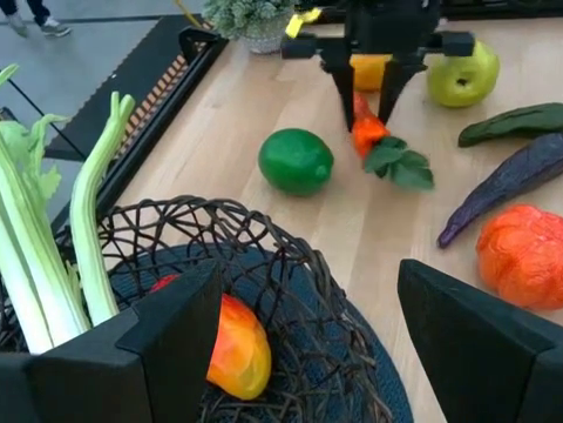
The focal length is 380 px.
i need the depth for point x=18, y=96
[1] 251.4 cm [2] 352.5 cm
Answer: 1
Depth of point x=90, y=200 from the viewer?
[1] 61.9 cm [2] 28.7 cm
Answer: 2
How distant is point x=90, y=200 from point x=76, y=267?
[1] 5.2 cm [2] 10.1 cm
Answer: 1
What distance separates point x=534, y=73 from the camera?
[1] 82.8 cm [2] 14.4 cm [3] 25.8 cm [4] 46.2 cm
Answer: 4
